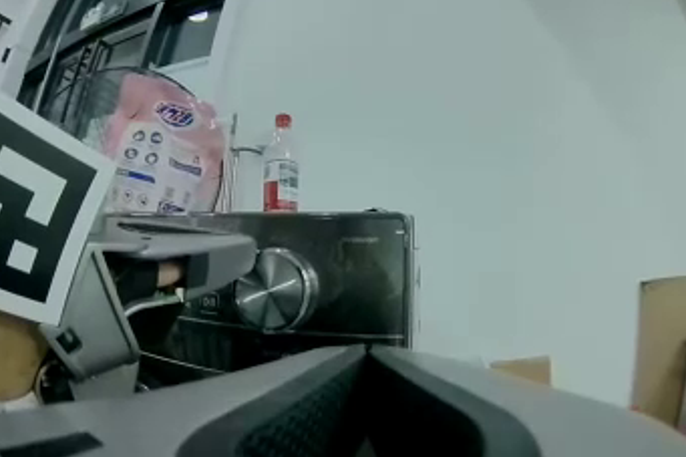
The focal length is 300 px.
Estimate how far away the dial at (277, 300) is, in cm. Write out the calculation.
True span ≈ 6.5 cm
Edges: (277, 248), (277, 333)
Span in the image = 333 - 248 = 85 px
Depth = focal length × true span / span in the image = 300 × 6.5 / 85 = 22.9 cm
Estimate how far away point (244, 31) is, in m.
1.246
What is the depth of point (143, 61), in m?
1.734
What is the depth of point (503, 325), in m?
0.899
